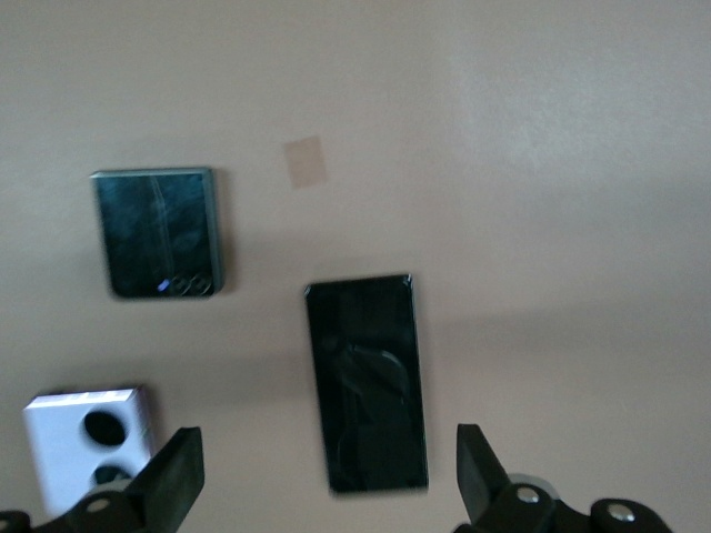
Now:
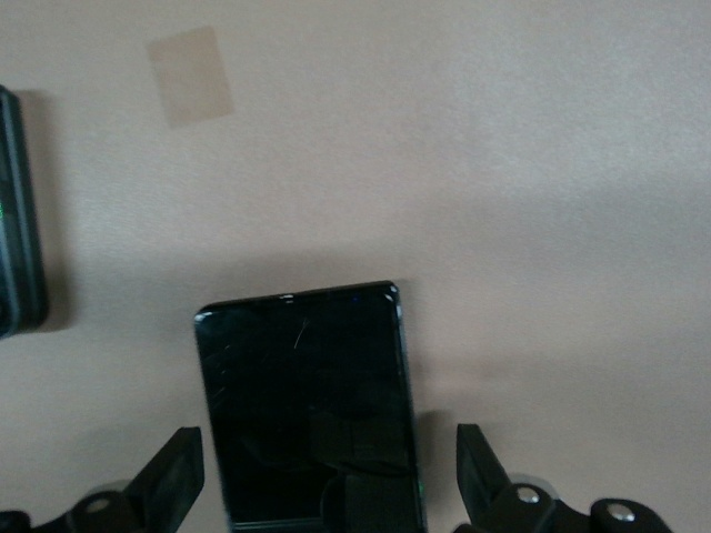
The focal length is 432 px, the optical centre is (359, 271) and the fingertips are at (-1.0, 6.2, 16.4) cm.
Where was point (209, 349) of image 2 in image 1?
[312, 309]
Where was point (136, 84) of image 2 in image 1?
[276, 165]
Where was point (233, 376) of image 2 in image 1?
[324, 326]
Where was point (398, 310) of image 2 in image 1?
[411, 291]
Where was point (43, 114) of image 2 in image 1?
[227, 180]
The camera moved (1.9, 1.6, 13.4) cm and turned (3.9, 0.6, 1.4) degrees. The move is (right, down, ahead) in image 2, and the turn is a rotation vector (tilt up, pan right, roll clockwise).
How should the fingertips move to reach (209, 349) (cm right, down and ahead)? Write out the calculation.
In image 1: (312, 309)
Lens distortion: small
With the camera's turn undone = (312, 309) rotated by (-3.9, -0.6, -1.4) degrees = (308, 340)
Disparity in x = 308 − 209 = 99 px
Pixels from centre = 308 − 359 = -51 px
Depth = (focal length × move right − pixels from centre × move ahead) / disparity = (432 × 1.9 − (-51) × 13.4) / 99 = (820.8 − (-683.4)) / 99 = 1504.2 / 99 = 15.2 cm
Right of the camera = (x − centre x) × depth / focal length = (209 − 359) × 15.2 / 432 = -5.3 cm
Down from the camera = (y − centre y) × depth / focal length = (349 − 271) × 15.2 / 432 = 2.7 cm
Offset = (right, down, depth) − fingertips = (-5.3, 2.7, 15.2) − (-1.0, 6.2, 16.4) = (-4.3, -3.5, -1.2) cm
Between the fingers? no
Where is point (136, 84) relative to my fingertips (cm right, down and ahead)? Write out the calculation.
In image 1: (276, 165)
Lens distortion: small
With the camera's turn undone = (276, 165) rotated by (-3.9, -0.6, -1.4) degrees = (270, 198)
Disparity in x = 270 − 136 = 134 px
Pixels from centre = 270 − 359 = -89 px
Depth = (focal length × move right − pixels from centre × move ahead) / disparity = (432 × 1.9 − (-89) × 13.4) / 134 = (820.8 − (-1192.6)) / 134 = 2013.4 / 134 = 15.0 cm
Right of the camera = (x − centre x) × depth / focal length = (136 − 359) × 15.0 / 432 = -7.7 cm
Down from the camera = (y − centre y) × depth / focal length = (84 − 271) × 15.0 / 432 = -6.5 cm
Offset = (right, down, depth) − fingertips = (-7.7, -6.5, 15.0) − (-1.0, 6.2, 16.4) = (-6.7, -12.7, -1.4) cm
Between the fingers? no
